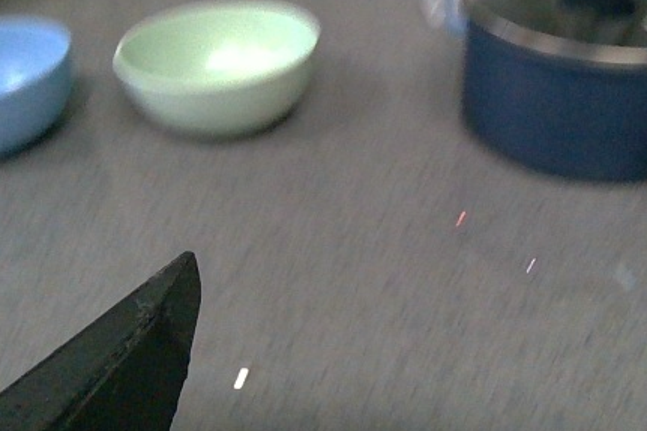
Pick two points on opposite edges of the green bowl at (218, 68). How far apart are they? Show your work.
Actual span: about 12.5 cm
Edges: (113, 68), (311, 68)
Apparent span = 311 - 113 = 198 px
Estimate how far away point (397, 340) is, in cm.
26.7
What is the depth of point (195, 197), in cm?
35.3
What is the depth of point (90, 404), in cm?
6.9
